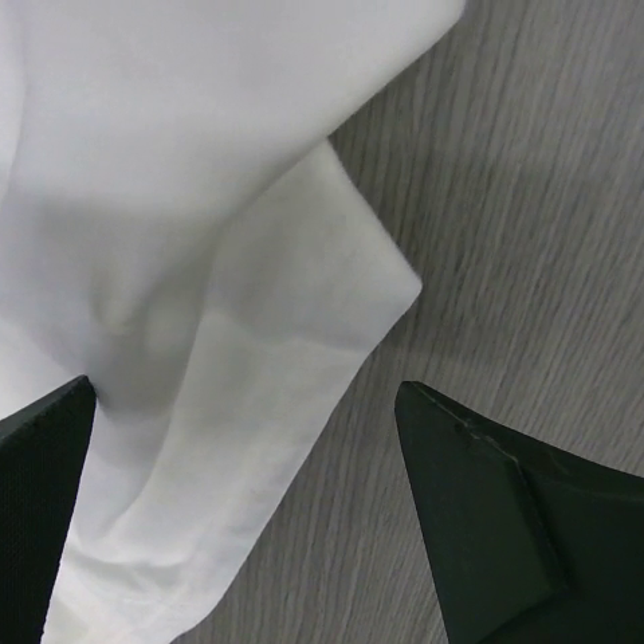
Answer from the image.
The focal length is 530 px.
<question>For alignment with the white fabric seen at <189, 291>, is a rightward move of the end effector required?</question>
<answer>No.</answer>
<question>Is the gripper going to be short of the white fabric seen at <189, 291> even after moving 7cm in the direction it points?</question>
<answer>No.</answer>
